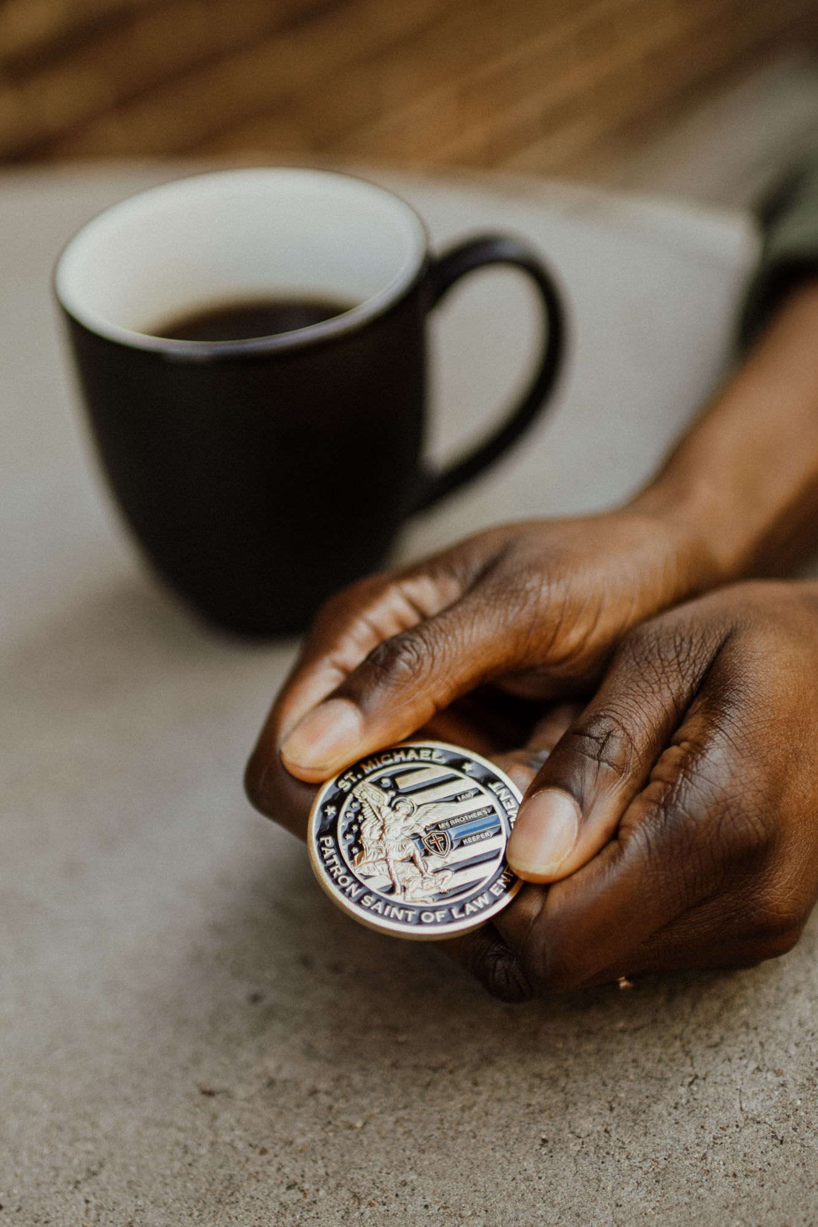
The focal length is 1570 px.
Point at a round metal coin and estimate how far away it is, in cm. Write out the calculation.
Pixel: (415, 839)
Edges: (307, 837), (506, 842)
Size in the image = sqrt((506 - 307)**2 + (842 - 837)**2) = 199 px
Actual size ~ 4.1 cm
Depth = focal length * actual size / size in the image = 1570 * 4.1 / 199 = 32.3 cm
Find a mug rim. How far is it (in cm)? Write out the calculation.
Pixel: (248, 342)
Edges: (57, 294), (425, 261)
Size in the image = sqrt((425 - 57)**2 + (294 - 261)**2) = 369 px
Actual size ~ 8.6 cm
Depth = focal length * actual size / size in the image = 1570 * 8.6 / 369 = 36.6 cm
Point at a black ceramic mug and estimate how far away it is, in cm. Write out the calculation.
Pixel: (280, 400)
Edges: (269, 168), (269, 632)
Size in the image = 632 - 168 = 464 px
Actual size ~ 11.8 cm
Depth = focal length * actual size / size in the image = 1570 * 11.8 / 464 = 39.9 cm
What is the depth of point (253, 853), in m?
0.375
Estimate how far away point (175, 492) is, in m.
0.384
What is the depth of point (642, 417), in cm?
50.1
